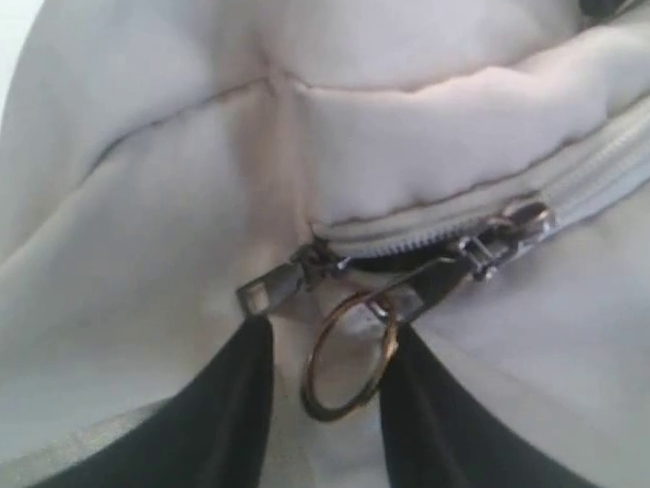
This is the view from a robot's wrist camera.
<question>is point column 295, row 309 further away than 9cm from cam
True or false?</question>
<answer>True</answer>
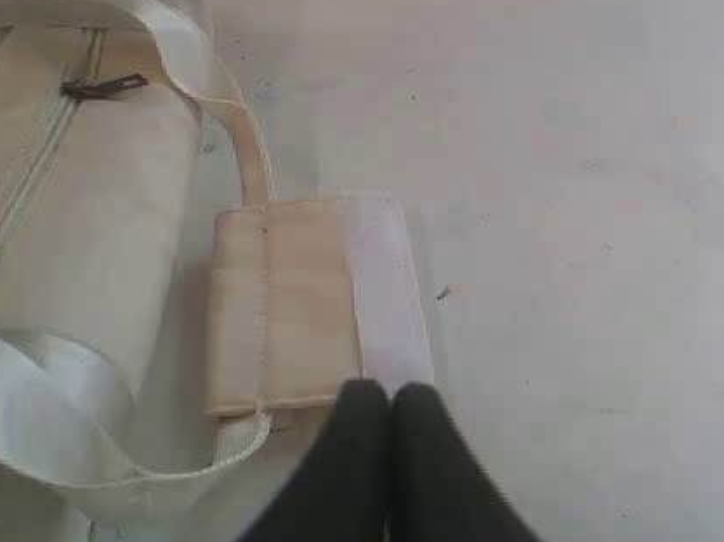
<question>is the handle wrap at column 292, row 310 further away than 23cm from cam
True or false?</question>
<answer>True</answer>
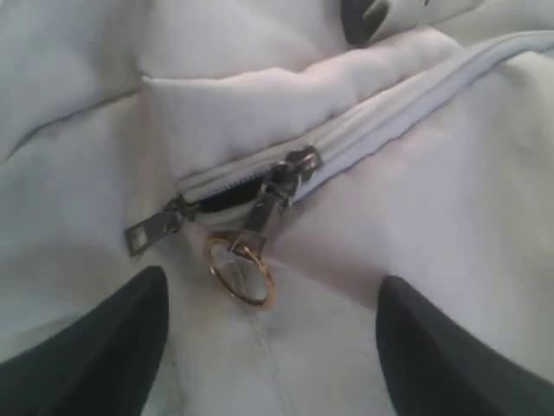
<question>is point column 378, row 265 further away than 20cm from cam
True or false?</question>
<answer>False</answer>
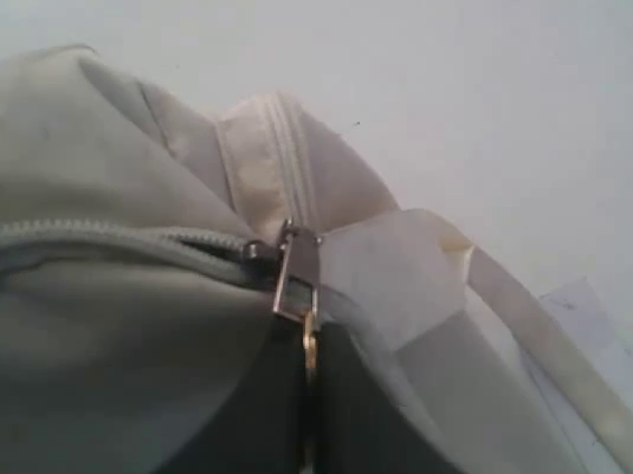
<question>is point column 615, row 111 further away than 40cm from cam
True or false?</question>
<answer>False</answer>
